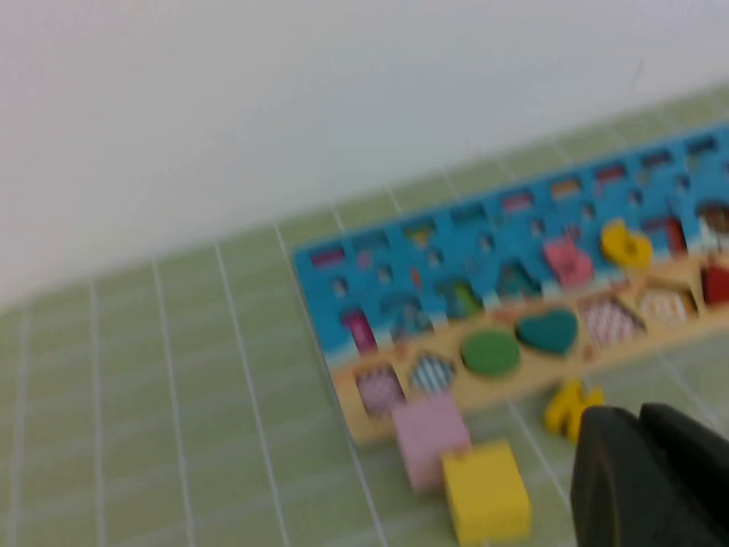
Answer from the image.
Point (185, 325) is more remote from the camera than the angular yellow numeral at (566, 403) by 0.128 metres.
